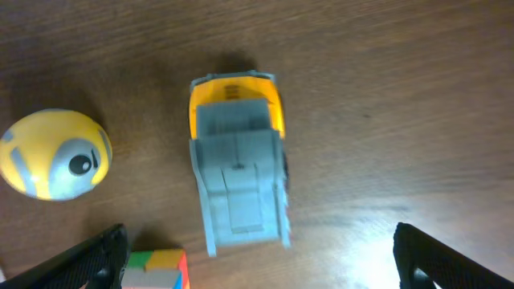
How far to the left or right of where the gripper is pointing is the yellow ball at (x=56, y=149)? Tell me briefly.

Around 113 millimetres to the left.

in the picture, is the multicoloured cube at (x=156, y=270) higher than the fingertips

No.

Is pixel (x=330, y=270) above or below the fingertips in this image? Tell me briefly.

In the image, pixel (x=330, y=270) is below the fingertips.

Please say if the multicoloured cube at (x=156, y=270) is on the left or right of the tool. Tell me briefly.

Should be left.

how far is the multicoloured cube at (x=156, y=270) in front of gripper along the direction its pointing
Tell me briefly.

Estimated 59 millimetres.

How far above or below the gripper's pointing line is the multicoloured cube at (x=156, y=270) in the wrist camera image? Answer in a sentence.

Shift 89 millimetres down to line up.

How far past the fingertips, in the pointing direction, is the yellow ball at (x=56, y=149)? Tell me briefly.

60 millimetres in the pointing direction.

